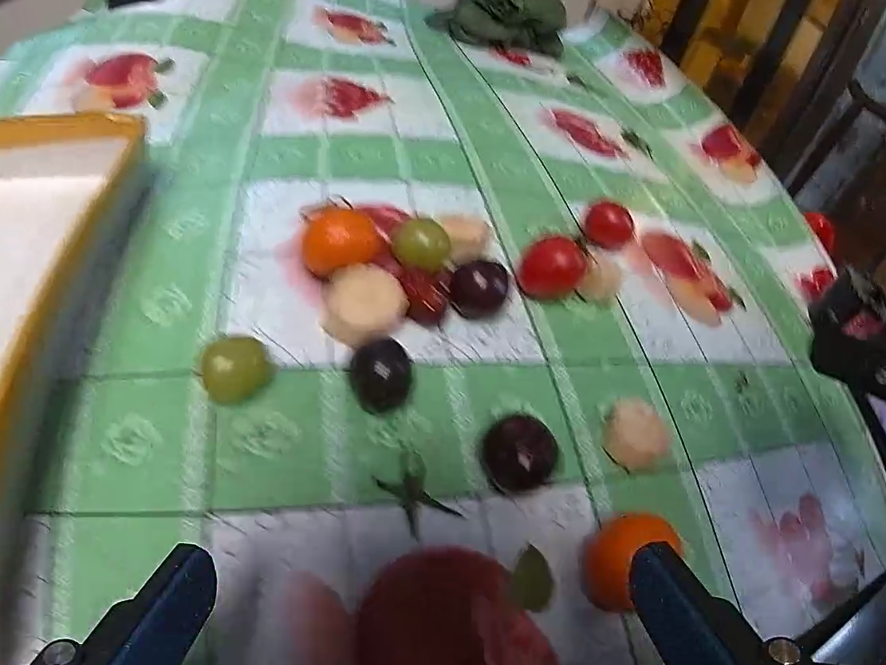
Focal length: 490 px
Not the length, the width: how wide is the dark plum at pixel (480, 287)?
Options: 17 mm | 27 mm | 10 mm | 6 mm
27 mm
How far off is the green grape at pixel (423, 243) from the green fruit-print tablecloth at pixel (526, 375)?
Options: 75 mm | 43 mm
75 mm
